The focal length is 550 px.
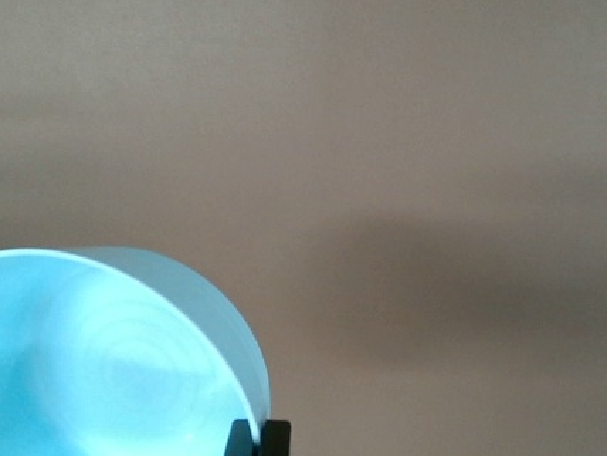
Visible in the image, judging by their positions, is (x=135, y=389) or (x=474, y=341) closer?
(x=135, y=389)

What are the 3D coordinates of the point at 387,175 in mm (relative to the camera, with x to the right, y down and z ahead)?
(65, -40, 425)

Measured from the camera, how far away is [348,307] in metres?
0.456

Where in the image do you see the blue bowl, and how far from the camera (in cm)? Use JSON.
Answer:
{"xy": [57, 394], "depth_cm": 19.7}

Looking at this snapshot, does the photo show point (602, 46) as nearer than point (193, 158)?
Yes

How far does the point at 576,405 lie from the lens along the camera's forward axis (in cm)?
44.7

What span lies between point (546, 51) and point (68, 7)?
357mm

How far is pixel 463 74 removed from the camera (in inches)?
15.75

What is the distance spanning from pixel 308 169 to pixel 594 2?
0.748 feet

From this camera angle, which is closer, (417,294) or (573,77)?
(573,77)

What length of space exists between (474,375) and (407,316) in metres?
0.077

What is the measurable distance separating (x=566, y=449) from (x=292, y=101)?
369 millimetres

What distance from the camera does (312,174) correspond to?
0.433 m

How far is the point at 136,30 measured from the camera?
42.6 cm

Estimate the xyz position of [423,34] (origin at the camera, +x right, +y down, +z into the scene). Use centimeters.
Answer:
(8.5, -13.7, 39.7)

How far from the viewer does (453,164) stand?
0.416 m

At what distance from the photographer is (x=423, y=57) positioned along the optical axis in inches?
15.79

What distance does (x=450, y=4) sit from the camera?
1.281ft
